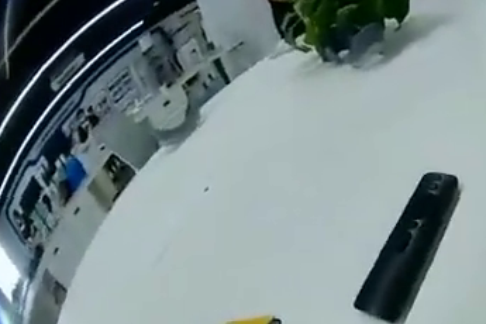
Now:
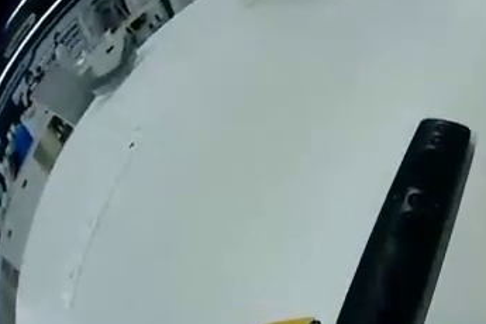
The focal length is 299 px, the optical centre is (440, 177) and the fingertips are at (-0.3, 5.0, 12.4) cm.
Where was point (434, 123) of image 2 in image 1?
[433, 175]
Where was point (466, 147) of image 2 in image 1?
[454, 191]
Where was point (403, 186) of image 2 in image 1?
[407, 218]
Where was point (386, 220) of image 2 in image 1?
[394, 239]
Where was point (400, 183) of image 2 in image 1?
[406, 216]
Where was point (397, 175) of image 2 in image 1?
[405, 210]
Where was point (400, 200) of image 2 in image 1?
[405, 226]
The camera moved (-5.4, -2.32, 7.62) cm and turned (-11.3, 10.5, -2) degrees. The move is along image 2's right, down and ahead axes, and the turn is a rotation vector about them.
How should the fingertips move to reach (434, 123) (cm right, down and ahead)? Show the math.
Same point in image 1: (433, 175)
Lens distortion: small
Without the rotation = (433, 175) rotated by (11.3, -10.5, 2) degrees = (378, 113)
Disparity in x = 378 - 434 = -56 px
Pixels from centre = 378 - 440 = -62 px
Depth = (focal length * move right - pixels from centre * move ahead) / disparity = (299 * (-5.4) - (-62) * 7.62) / (-56) = (-1614.6 - (-472.44)) / (-56) = -1142.16 / (-56) = 20.4 cm
Right of the camera = (x - centre x) * depth / focal length = (434 - 440) * 20.4 / 299 = -0.4 cm
Down from the camera = (y - centre y) * depth / focal length = (123 - 177) * 20.4 / 299 = -3.7 cm
Offset = (right, down, depth) - fingertips = (-0.4, -3.7, 20.4) - (-0.3, 5.0, 12.4) = (-0.1, -8.7, 8.0) cm
Would the fingertips close on that exact spot? no
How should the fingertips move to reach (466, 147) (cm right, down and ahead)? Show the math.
Same point in image 1: (454, 191)
Lens distortion: small
Without the rotation = (454, 191) rotated by (11.3, -10.5, 2) degrees = (399, 131)
Disparity in x = 399 - 466 = -67 px
Pixels from centre = 399 - 440 = -41 px
Depth = (focal length * move right - pixels from centre * move ahead) / disparity = (299 * (-5.4) - (-41) * 7.62) / (-67) = (-1614.6 - (-312.42)) / (-67) = -1302.18 / (-67) = 19.4 cm
Right of the camera = (x - centre x) * depth / focal length = (466 - 440) * 19.4 / 299 = 1.7 cm
Down from the camera = (y - centre y) * depth / focal length = (147 - 177) * 19.4 / 299 = -1.9 cm
Offset = (right, down, depth) - fingertips = (1.7, -1.9, 19.4) - (-0.3, 5.0, 12.4) = (2.0, -6.9, 7.0) cm
Would the fingertips close on that exact spot? no
